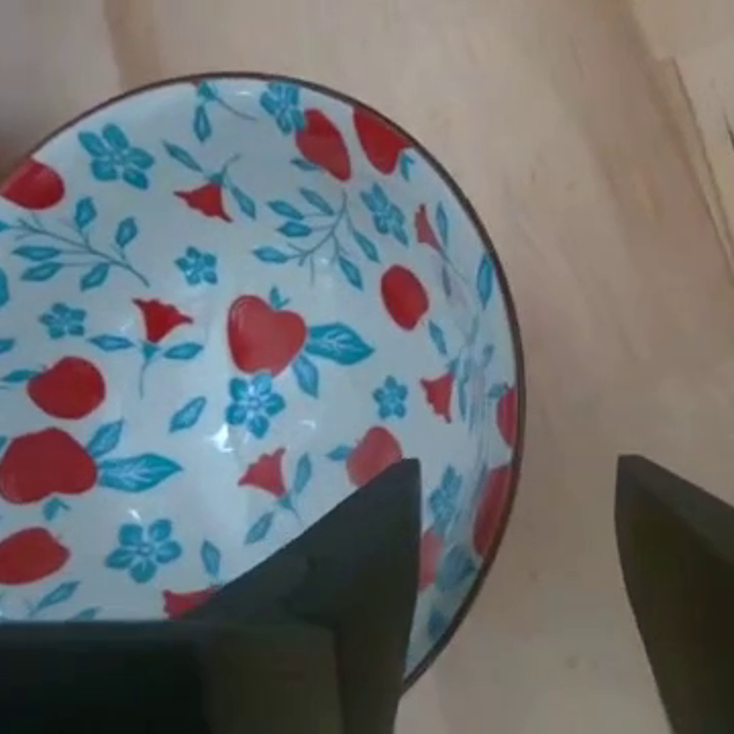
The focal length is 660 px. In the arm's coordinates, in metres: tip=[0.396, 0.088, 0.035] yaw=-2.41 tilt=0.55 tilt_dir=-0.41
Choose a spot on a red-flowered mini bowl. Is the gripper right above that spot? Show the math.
Red-flowered mini bowl: pixel (219, 327)
Where the gripper would land: (525, 483)
Gap right in the image ≈ -0.078 m
Gap up in the image ≈ 0.035 m
Image right, in the arm's axes = (cos(yaw), sin(yaw)) = (cos(-2.41), sin(-2.41)) = (-0.744, -0.668)
Image up, in the arm's axes = (-sin(yaw), cos(yaw)) = (0.668, -0.744)
Move = gap right × image right + gap up × image up = -0.078 × (-0.744, -0.668) + 0.035 × (0.668, -0.744) = (0.081, 0.026) m
Target = tip + move = (0.396, 0.088) + (0.081, 0.026) = (0.477, 0.114) m
Distance to move = √(0.081² + 0.026²) = 0.085 m
Lined up (within 0.02 m)? 0.085 ≥ 0.02, so no
